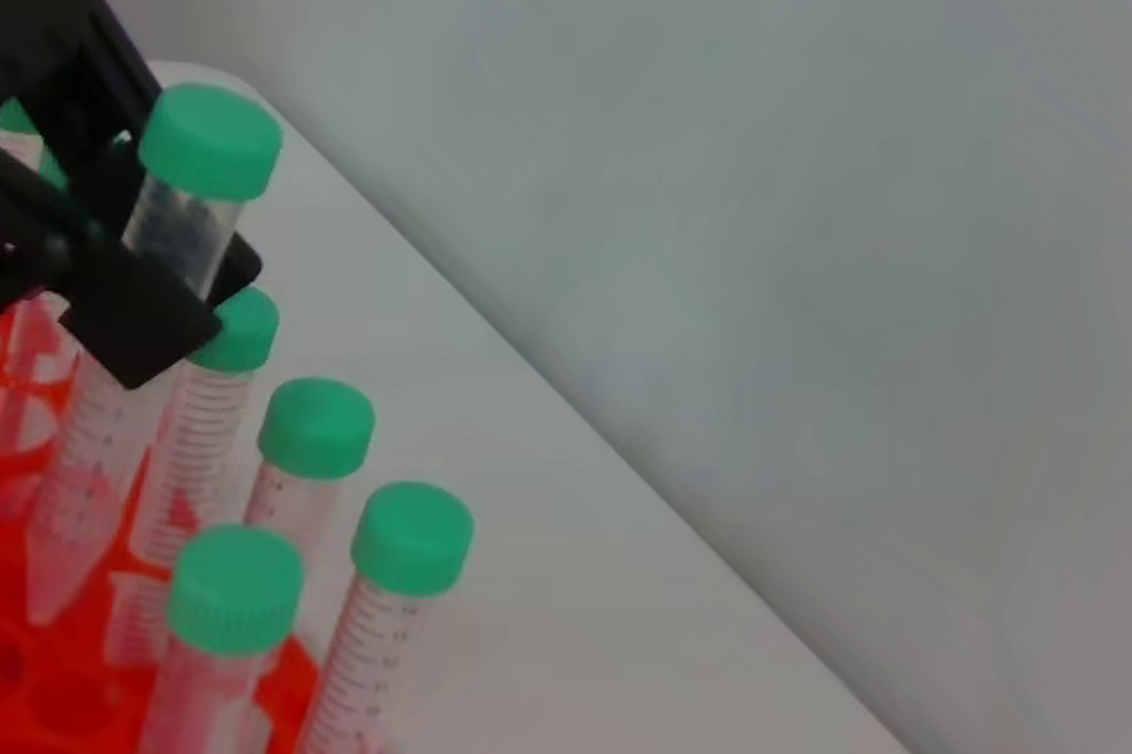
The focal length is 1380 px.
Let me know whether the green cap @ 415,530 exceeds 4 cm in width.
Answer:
no
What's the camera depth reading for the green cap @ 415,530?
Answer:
23.9 cm
